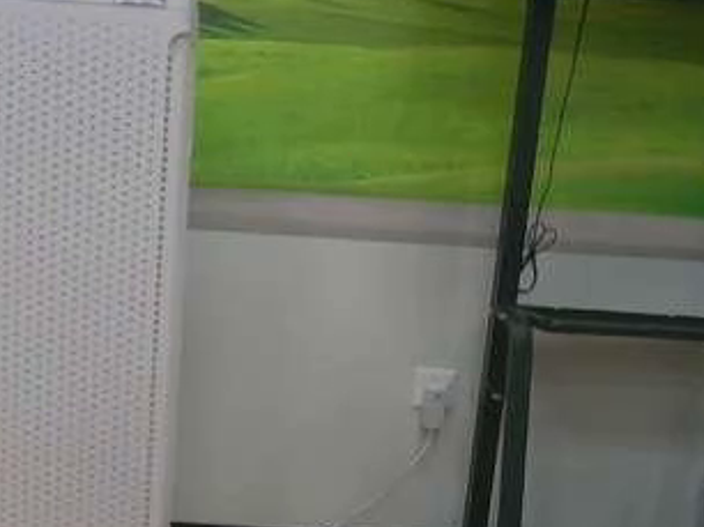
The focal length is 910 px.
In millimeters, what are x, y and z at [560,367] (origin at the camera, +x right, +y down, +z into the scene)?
(431, 220, 1940)

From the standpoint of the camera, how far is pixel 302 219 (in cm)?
185.5

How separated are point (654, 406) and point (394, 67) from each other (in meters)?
0.887

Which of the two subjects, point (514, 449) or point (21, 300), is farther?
point (514, 449)

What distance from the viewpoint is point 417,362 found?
1908 millimetres

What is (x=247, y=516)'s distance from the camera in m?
1.900

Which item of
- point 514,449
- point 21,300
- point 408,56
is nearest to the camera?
point 21,300

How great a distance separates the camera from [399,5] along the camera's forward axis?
1.840 metres

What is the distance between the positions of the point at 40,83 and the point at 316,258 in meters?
0.737

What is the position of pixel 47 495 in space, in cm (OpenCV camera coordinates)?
(-46.9, 35.6, 132.3)

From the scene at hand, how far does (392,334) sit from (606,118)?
59.6cm

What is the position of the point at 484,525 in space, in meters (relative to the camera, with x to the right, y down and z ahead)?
(0.266, 0.528, 1.810)

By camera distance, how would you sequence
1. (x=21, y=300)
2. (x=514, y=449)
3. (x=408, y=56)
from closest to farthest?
(x=21, y=300), (x=514, y=449), (x=408, y=56)

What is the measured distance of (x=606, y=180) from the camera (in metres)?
1.915

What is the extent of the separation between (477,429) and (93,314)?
837 millimetres

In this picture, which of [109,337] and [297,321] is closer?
[109,337]

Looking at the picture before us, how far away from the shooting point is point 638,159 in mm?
1918

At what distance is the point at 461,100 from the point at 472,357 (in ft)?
1.699

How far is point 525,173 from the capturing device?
1.754 meters

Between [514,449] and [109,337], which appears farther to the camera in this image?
[514,449]

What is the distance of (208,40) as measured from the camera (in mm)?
1791

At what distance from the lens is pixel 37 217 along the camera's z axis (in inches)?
50.74

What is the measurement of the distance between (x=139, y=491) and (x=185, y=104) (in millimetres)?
581
